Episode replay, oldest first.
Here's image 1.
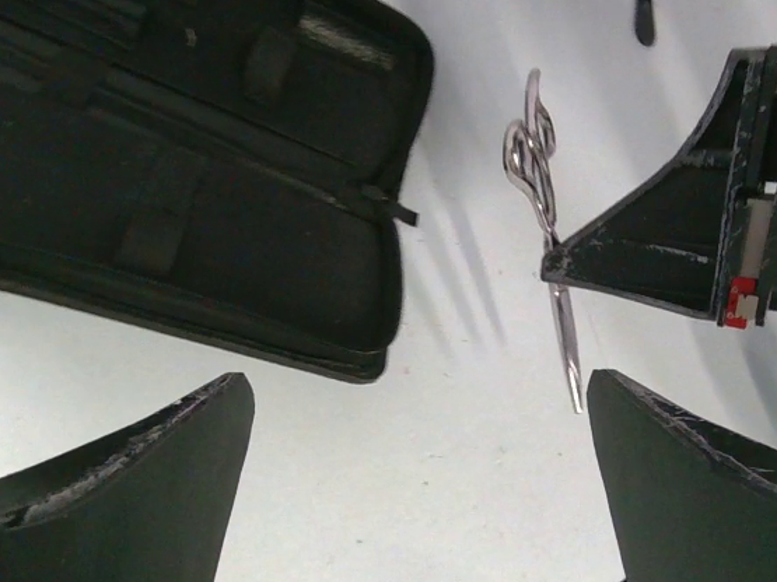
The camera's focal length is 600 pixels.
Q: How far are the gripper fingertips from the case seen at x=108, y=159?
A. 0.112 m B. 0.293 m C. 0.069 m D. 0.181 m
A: D
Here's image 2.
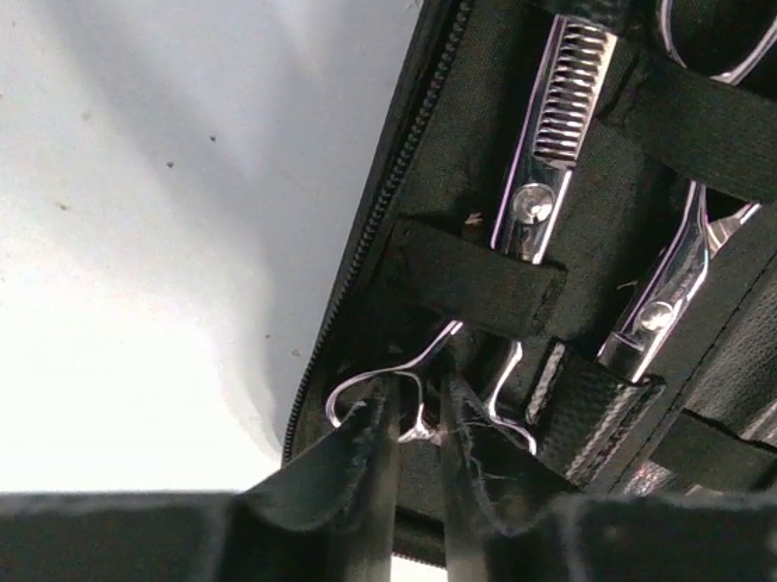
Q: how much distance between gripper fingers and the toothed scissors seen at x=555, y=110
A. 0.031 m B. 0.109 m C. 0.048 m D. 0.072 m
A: D
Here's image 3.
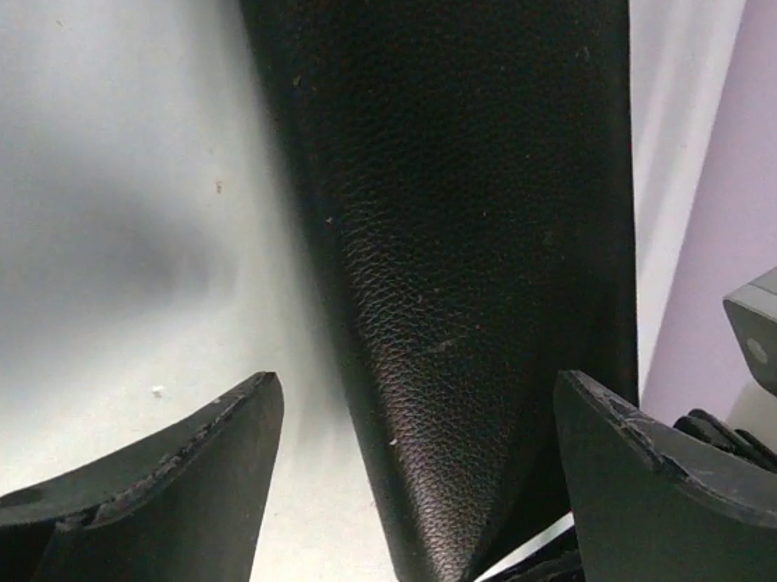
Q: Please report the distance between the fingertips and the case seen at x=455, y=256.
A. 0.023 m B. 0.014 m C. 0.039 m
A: C
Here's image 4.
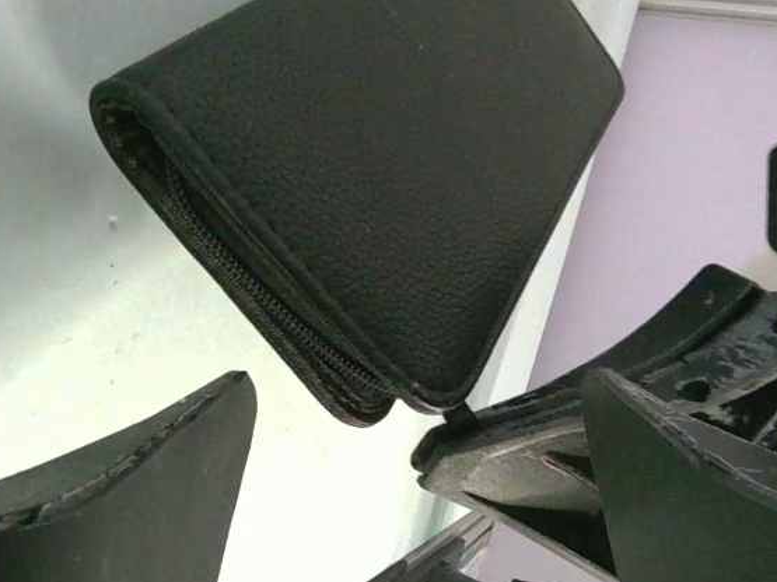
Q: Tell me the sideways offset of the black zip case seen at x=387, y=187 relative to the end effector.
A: Left by 0.007 m.
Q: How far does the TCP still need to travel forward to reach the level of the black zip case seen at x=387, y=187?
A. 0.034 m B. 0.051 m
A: A
